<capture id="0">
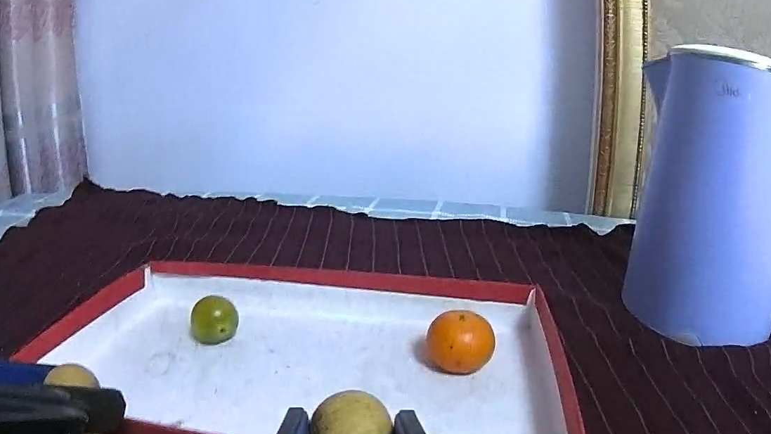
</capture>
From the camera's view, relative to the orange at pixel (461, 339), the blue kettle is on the right.
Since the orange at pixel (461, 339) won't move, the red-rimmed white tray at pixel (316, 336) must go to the right in the image to meet it.
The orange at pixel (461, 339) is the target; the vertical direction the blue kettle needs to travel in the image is down.
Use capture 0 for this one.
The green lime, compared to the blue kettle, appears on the left side in the image.
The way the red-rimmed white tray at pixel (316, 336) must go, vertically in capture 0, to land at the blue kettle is up.
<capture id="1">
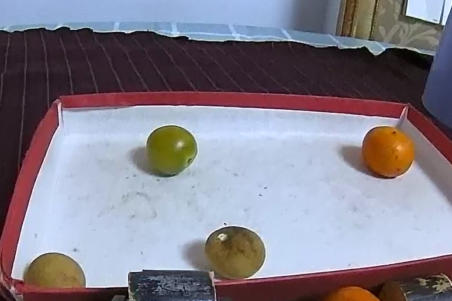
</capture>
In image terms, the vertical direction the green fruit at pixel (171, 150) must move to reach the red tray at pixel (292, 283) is down.
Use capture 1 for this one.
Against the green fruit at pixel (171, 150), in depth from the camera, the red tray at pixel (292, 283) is closer.
